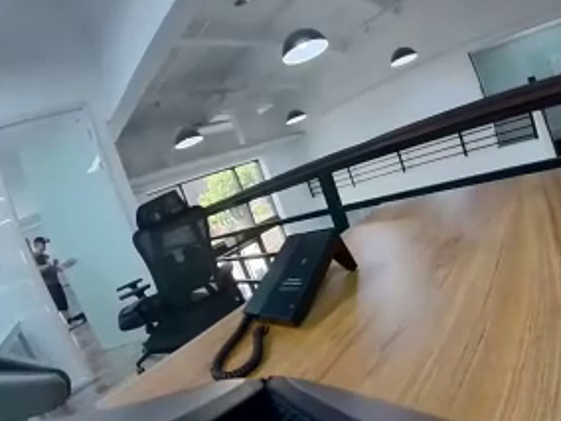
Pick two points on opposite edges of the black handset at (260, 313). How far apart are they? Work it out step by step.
True span ≈ 29.7 cm
Edges: (212, 363), (339, 235)
Apparent span = √((339 − 212)² + (363 − 235)²) = 180 px
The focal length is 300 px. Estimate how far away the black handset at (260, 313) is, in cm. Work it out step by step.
Distance = focal length × true span ÷ apparent span = 300 × 29.7 ÷ 180 = 49.5 cm
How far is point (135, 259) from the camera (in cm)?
275.0
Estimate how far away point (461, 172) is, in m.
4.878
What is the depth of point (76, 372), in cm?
228.7
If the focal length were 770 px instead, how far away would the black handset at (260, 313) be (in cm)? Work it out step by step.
Distance = focal length × true span ÷ apparent span = 770 × 29.7 ÷ 180 = 127.0 cm
